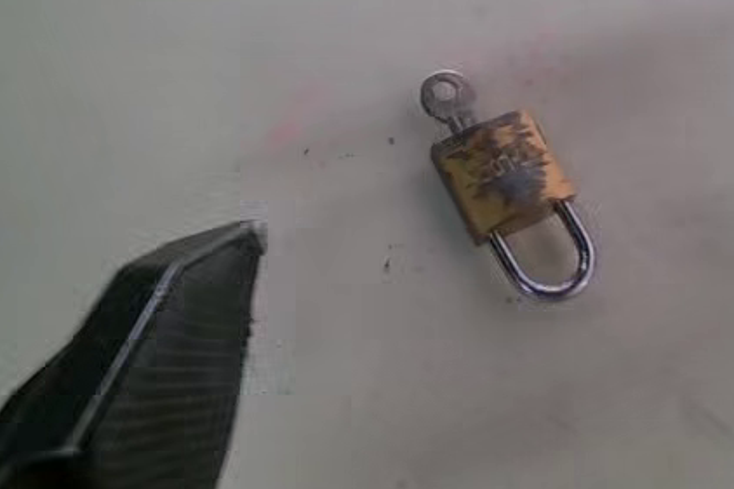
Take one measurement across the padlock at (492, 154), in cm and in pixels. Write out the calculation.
Physical span ≈ 5.5 cm
Endpoints: (450, 71), (566, 297)
Apparent span = sqrt((566 - 450)^2 + (297 - 71)^2) = 254 px
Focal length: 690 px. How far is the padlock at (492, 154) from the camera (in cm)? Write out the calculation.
Distance from the camera = focal length * physical span / apparent span = 690 * 5.5 / 254 = 14.9 cm
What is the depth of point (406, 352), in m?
0.131
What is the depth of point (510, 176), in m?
0.138
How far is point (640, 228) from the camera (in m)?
0.138
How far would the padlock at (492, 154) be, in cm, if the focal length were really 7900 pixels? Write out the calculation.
Distance from the camera = focal length * physical span / apparent span = 7900 * 5.5 / 254 = 171.1 cm
